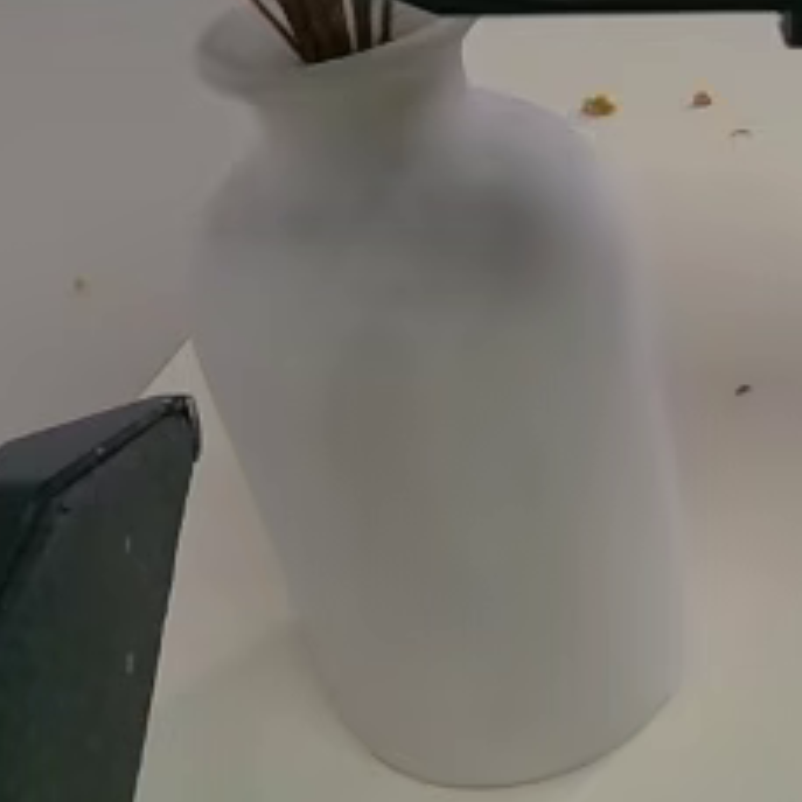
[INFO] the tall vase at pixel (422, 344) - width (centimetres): 7.5
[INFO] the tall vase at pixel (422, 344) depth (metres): 0.211
